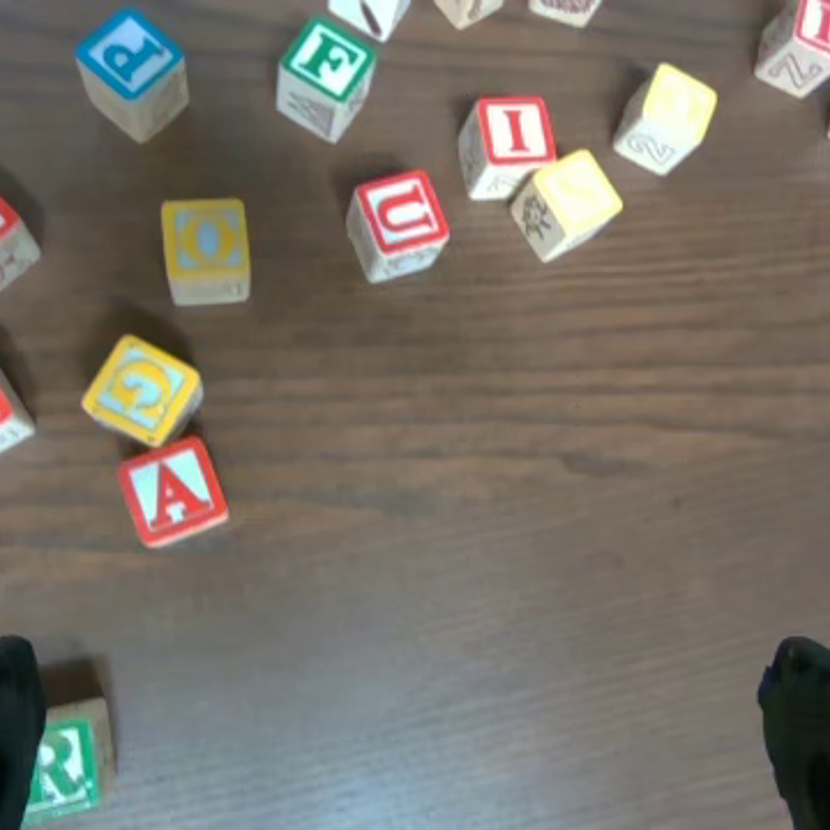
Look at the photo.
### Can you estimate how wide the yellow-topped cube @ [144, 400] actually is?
Best guess: 3.4 cm.

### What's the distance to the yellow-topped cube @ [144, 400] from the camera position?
I'd say 25.7 cm.

